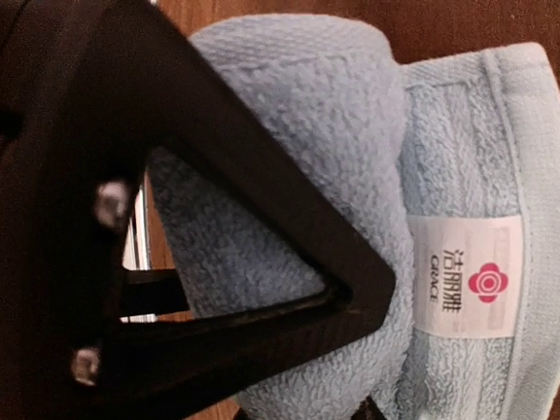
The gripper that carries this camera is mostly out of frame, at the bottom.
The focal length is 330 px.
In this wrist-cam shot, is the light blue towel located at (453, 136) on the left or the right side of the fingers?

Confirmed: right.

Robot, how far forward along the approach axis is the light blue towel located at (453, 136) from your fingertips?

About 0.01 meters.

